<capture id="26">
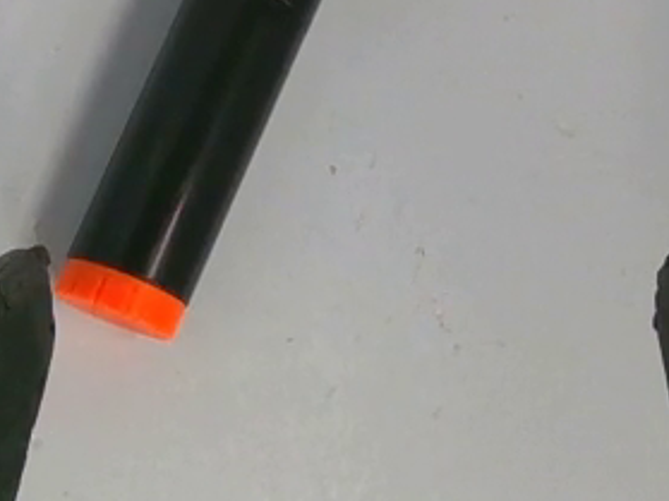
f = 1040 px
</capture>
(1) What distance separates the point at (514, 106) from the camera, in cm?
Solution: 34.4 cm
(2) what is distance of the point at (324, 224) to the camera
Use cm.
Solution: 31.0 cm
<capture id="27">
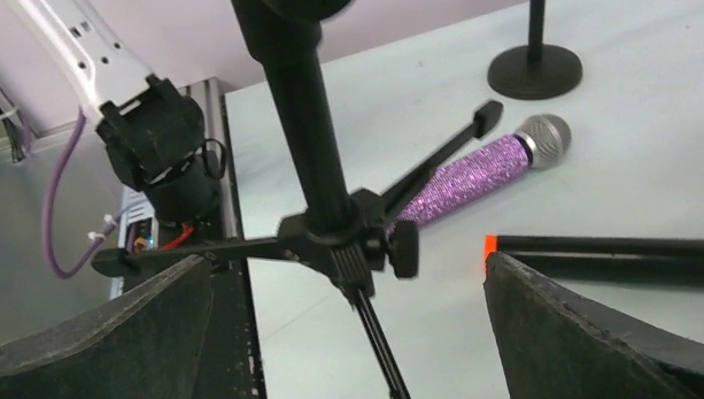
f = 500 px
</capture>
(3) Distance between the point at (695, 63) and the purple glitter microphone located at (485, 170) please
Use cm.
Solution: 32.3 cm
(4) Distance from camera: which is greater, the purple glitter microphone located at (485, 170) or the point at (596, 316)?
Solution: the purple glitter microphone located at (485, 170)
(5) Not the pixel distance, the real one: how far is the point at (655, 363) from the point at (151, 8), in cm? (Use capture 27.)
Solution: 76.0 cm
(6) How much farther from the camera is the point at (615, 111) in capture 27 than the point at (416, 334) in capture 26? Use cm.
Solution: 21.6 cm
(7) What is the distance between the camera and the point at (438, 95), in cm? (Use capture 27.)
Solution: 61.9 cm
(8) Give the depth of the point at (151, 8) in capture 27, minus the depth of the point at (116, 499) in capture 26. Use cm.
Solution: 41.6 cm
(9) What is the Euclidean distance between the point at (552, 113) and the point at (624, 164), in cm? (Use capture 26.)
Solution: 3.4 cm
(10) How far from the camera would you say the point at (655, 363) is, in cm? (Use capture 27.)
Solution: 6.9 cm
